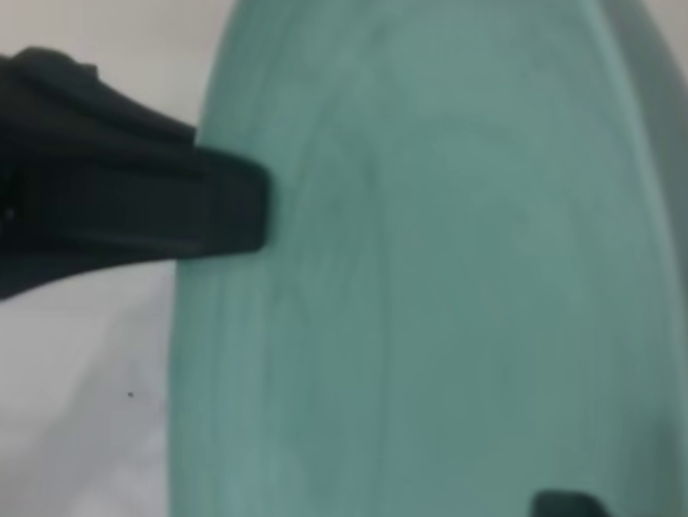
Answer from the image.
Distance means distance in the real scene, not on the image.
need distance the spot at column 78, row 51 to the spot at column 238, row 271 42.8 cm.
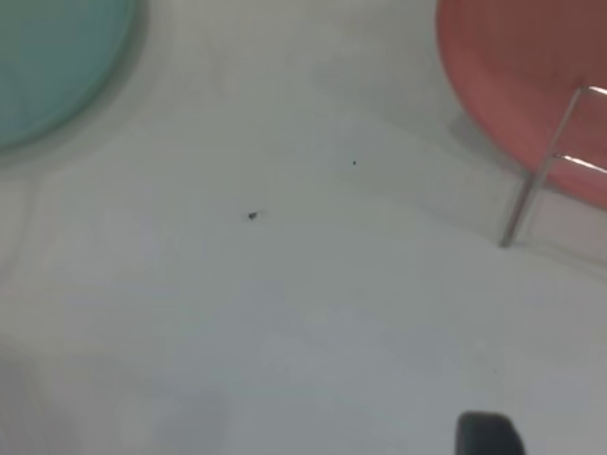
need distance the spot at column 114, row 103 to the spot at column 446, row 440 29.0 cm.
